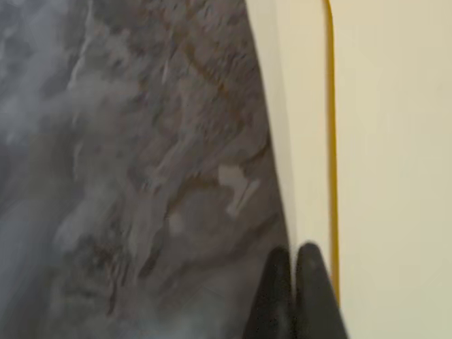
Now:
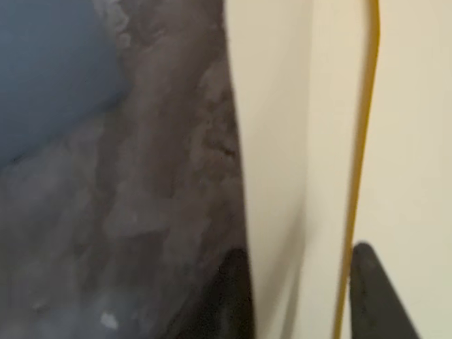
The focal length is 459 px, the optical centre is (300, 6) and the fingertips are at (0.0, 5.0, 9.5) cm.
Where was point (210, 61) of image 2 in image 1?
[64, 215]
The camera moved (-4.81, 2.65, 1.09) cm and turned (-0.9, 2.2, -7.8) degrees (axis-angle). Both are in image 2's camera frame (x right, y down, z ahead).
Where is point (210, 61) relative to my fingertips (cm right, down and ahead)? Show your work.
Match in image 1: (64, 215)
Lens distortion: small
Without the rotation = (64, 215) rotated by (0.9, -2.2, 7.8) degrees = (17, 175)
Shift in x = 17 − 210 = -193 px
Pixels from centre = 17 − 300 = -283 px
Depth = (focal length × move right − pixels from centre × move ahead) / shift = (459 × (-4.81) − (-283) × 1.09) / (-193) = (-2207.79 − (-308.47)) / (-193) = -1899.32 / (-193) = 9.8 cm
Right of the camera = (x − centre x) × depth / focal length = (210 − 300) × 9.8 / 459 = -1.9 cm
Down from the camera = (y − centre y) × depth / focal length = (61 − 6) × 9.8 / 459 = 1.2 cm
Offset = (right, down, depth) − fingertips = (-1.9, 1.2, 9.8) − (0.0, 5.0, 9.5) = (-1.9, -3.8, 0.3) cm
Between the fingers? no
